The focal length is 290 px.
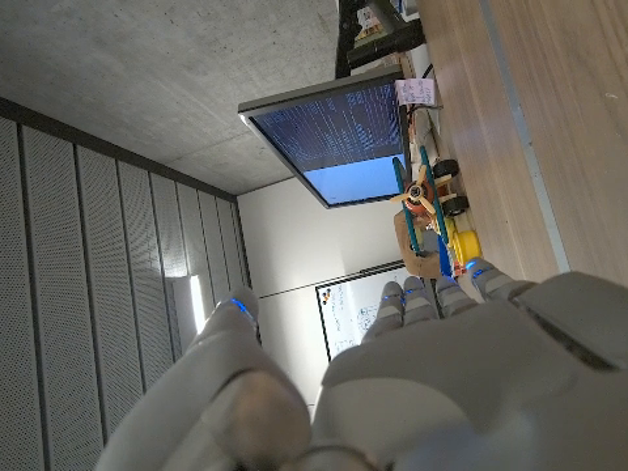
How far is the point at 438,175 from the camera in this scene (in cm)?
69.7

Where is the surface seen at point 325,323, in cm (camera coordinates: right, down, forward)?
(9.2, 57.4, 202.3)

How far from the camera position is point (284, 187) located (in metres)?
2.527

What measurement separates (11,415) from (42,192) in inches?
30.79

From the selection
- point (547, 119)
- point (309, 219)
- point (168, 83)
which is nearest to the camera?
point (547, 119)

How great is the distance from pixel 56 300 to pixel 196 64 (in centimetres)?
104.9

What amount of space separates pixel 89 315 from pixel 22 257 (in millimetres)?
308

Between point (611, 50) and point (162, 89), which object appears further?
point (162, 89)

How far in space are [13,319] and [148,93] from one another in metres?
0.958

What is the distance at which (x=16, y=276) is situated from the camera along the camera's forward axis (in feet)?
4.053

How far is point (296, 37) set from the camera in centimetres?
127.0

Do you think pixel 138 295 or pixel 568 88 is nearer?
pixel 568 88

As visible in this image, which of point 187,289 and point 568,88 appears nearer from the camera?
point 568,88

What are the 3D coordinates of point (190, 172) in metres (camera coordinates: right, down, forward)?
(-0.827, -0.395, 2.169)

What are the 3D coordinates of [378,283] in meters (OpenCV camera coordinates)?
(0.453, 0.302, 1.926)

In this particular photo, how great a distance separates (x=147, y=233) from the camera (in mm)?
1788

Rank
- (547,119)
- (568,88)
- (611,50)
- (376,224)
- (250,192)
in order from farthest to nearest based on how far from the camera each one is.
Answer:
(250,192), (376,224), (547,119), (568,88), (611,50)

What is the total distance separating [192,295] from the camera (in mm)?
1790

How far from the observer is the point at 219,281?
7.240 feet

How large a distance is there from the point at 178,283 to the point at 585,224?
1.935 m

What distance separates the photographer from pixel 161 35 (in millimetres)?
1197

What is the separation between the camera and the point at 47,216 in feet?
4.556

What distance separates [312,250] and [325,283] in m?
0.356
